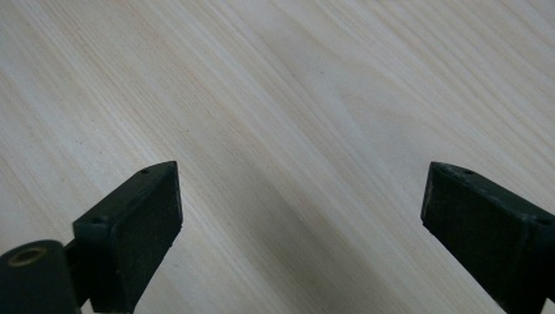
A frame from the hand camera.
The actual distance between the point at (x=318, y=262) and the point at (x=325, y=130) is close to 7.0 cm.
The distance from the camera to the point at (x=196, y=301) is 14.0 cm.
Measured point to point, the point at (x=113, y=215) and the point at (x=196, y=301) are 9.6 cm apart.
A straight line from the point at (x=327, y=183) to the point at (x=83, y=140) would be 13.3 cm long.
